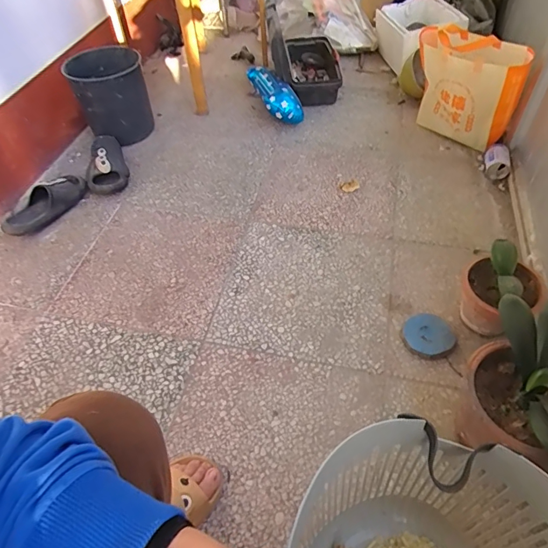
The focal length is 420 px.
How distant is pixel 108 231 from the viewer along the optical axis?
4.005 feet

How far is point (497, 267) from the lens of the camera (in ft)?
2.90

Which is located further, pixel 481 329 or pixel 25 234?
pixel 25 234

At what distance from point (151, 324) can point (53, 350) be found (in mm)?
224

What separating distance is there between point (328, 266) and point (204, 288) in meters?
0.32

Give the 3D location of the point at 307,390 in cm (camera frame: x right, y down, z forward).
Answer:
(7.0, 24.1, 87.6)

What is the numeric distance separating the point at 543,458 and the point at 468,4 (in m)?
1.91

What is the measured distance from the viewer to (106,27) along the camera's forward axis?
1732mm

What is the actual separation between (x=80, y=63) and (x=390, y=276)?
48.01 inches

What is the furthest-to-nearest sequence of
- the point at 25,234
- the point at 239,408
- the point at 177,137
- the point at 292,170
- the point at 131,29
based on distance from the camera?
the point at 131,29
the point at 177,137
the point at 292,170
the point at 25,234
the point at 239,408

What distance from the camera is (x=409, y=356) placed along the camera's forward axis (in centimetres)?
91.3

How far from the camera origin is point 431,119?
4.800ft

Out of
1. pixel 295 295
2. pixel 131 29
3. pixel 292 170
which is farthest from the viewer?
pixel 131 29

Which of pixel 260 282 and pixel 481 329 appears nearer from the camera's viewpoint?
pixel 481 329

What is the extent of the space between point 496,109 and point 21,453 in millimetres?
1435

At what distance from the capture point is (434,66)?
1345 mm

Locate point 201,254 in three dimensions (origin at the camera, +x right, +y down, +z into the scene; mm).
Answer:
(-197, -53, 1142)

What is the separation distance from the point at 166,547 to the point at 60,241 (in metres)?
1.13

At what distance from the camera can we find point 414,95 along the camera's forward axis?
1.64 meters

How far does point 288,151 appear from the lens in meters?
1.46

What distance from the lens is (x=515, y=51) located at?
1.18 meters

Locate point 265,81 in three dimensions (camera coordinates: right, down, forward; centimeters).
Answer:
(-3.4, -73.6, 161.7)
